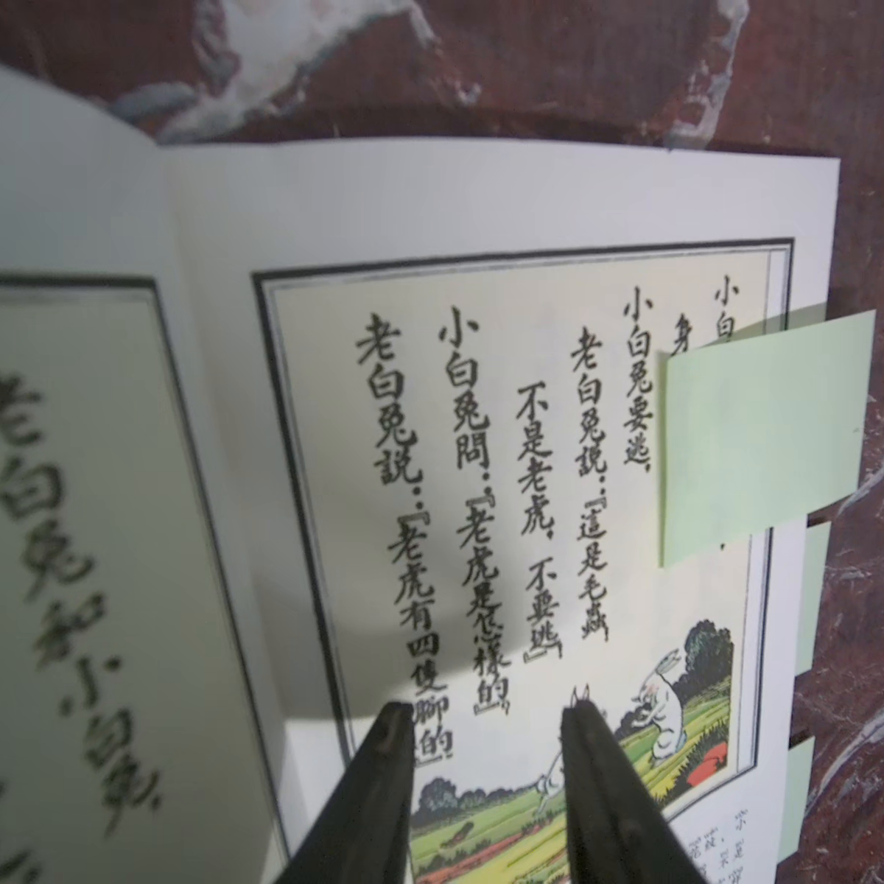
**Question:** Which way — left or right — should the gripper slide to line up with the book?
**Answer:** Left

**Question:** If the book at (225, 446) marks the destination, how far should the pale green sticky note at (765, 400) travel left/right, up/down and forward/back as the camera sees it?
**Answer:** 11.9 cm left / 1.1 cm down / 4.7 cm back

